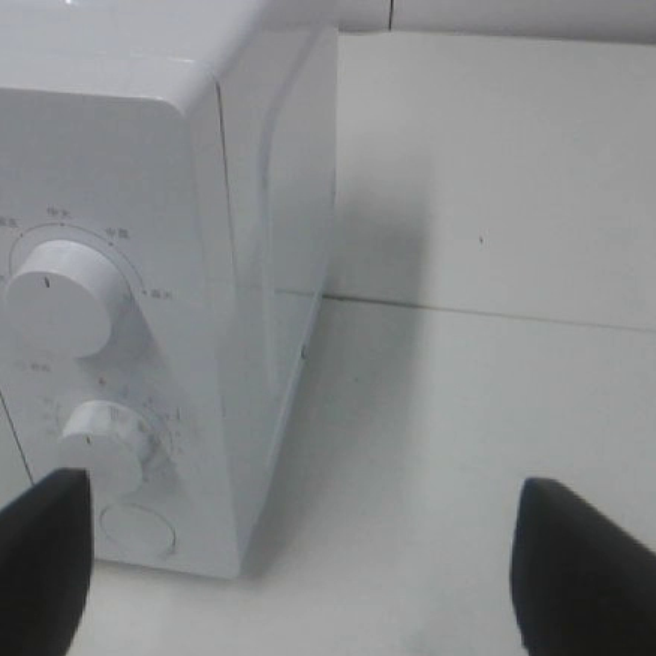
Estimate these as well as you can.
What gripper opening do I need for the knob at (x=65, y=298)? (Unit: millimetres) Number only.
34
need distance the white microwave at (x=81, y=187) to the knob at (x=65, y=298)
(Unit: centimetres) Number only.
3.6
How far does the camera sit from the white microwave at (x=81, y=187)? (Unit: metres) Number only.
0.237
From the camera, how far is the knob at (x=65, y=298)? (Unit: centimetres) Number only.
24.5
